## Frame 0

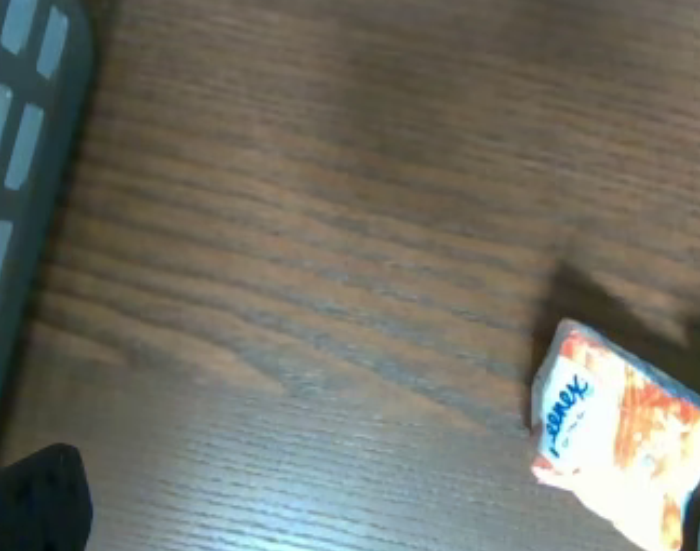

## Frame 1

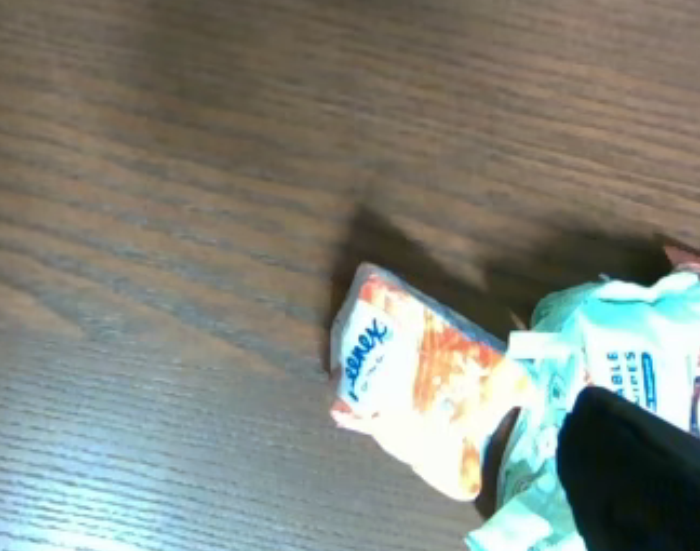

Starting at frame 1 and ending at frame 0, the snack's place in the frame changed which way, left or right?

right

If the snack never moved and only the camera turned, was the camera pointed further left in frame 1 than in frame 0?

no

